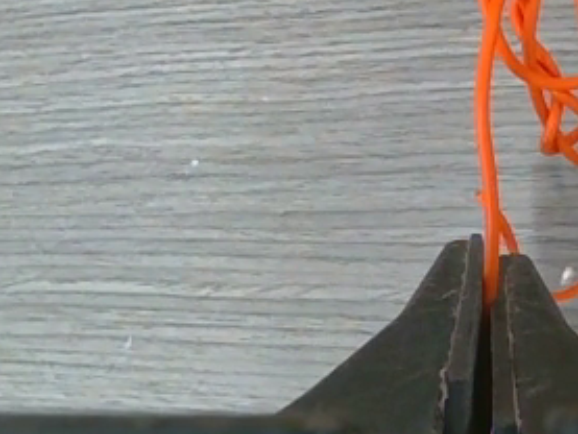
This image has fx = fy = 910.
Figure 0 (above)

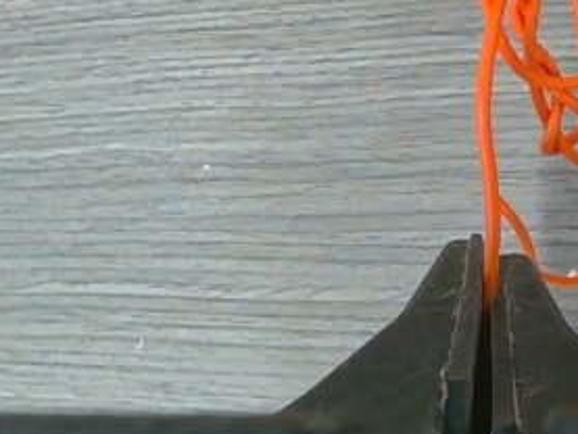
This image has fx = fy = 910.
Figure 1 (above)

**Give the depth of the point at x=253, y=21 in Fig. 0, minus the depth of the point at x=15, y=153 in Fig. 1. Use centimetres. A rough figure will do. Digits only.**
-5

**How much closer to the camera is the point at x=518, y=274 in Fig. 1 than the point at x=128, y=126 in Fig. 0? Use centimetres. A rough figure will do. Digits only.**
11

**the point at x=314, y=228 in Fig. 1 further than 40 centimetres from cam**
Nope.

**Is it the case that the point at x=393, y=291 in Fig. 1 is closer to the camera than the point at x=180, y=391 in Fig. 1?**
Yep.

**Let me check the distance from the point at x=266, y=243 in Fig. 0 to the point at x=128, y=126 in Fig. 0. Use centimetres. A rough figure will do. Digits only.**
5

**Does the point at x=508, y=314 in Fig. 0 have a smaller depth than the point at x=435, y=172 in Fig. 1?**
Yep.

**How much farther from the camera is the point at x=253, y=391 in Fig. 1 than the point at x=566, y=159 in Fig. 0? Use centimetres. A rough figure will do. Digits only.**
5

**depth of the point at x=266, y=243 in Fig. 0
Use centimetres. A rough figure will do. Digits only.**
22

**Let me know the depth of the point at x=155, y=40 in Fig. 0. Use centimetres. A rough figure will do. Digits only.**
23

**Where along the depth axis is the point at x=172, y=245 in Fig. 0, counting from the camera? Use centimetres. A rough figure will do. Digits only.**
23

